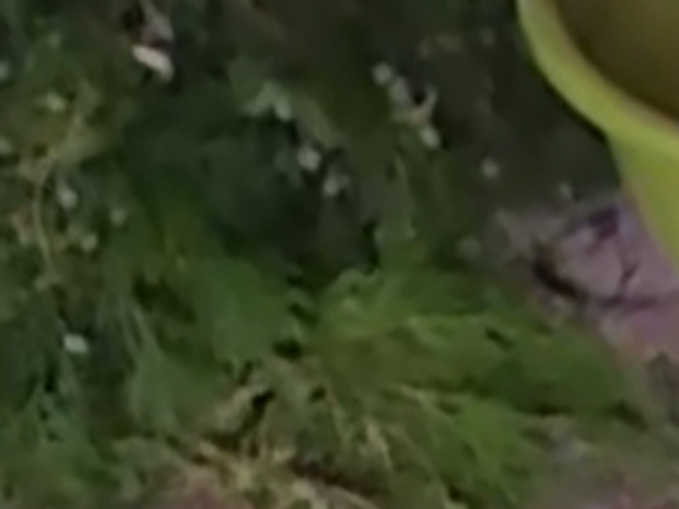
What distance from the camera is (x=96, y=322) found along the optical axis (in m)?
1.192

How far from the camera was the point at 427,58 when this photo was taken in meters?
1.395

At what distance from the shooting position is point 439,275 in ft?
4.088

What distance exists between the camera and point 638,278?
128.9 centimetres

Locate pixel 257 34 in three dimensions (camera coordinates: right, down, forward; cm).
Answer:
(-5.0, -13.7, 127.1)

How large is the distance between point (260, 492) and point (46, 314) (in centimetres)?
16.3

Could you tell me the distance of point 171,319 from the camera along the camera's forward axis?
1.193 metres

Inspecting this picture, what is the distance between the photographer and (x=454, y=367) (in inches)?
47.43

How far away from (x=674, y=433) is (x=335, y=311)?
0.215 m

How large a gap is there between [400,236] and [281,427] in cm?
16.2

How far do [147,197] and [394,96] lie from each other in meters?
0.200

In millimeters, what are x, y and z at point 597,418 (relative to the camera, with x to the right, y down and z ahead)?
(149, 95, 1167)

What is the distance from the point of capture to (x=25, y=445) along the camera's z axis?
1.158 m

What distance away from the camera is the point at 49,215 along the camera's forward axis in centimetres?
121.1

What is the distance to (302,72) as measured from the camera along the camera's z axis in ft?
4.193

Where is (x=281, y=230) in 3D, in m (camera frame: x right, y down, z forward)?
(-0.035, -0.014, 1.240)

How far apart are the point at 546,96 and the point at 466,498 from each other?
15.26 inches

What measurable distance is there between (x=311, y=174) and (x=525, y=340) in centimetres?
17.0
